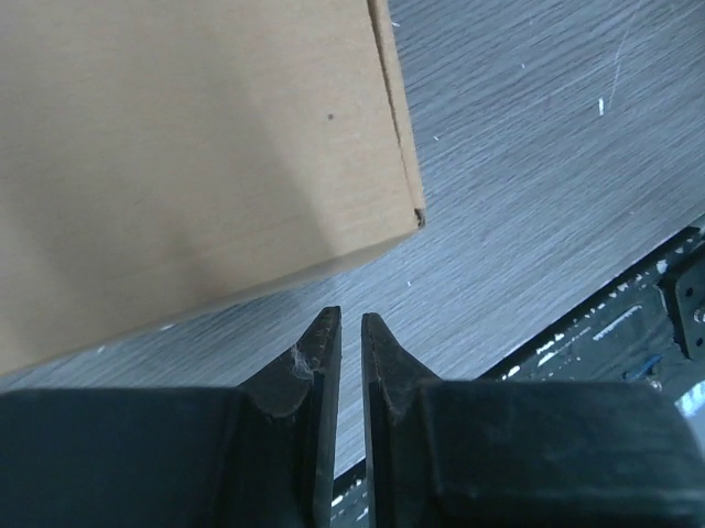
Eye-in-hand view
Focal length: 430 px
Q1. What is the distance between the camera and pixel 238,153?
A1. 10.6 centimeters.

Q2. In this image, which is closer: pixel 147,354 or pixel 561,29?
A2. Pixel 147,354.

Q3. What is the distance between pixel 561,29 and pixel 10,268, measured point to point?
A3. 23.7 centimeters.

